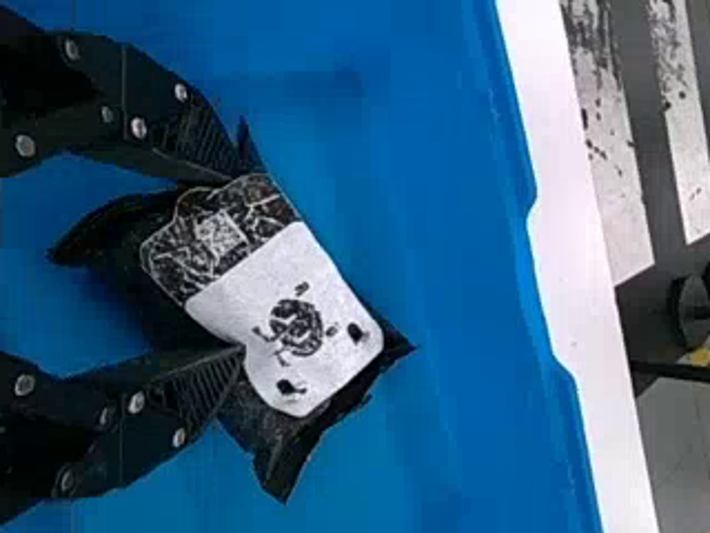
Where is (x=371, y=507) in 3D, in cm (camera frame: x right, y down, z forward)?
(0.9, 13.2, 26.1)

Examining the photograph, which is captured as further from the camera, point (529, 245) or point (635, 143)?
point (635, 143)

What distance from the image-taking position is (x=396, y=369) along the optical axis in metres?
0.269

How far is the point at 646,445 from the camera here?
180.9cm

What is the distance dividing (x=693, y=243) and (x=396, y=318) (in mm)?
2425

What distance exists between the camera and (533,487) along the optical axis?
24.3 cm

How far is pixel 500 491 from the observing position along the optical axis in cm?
26.0

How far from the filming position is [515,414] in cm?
24.2

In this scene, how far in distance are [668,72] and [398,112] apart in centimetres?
242.1

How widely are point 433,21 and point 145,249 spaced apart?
16.0 cm

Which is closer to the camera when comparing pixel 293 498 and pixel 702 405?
pixel 293 498

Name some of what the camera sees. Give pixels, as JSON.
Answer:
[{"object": "packet", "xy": [300, 309]}]

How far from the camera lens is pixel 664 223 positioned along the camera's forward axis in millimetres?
1969

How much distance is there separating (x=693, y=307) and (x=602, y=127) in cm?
96.2

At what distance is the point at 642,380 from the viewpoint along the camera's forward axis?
180.8 centimetres

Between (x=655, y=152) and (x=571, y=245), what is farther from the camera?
(x=655, y=152)

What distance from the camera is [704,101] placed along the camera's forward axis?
2.238 metres

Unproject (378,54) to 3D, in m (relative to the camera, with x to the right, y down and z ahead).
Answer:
(0.012, -0.109, 0.246)
